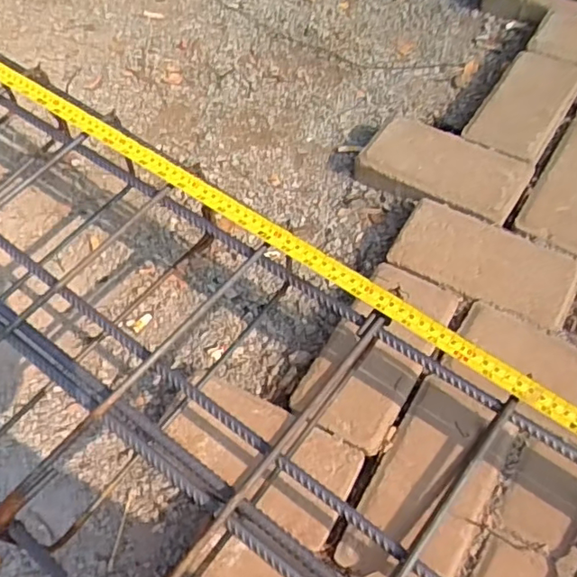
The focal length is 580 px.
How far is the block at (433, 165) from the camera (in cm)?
79.1
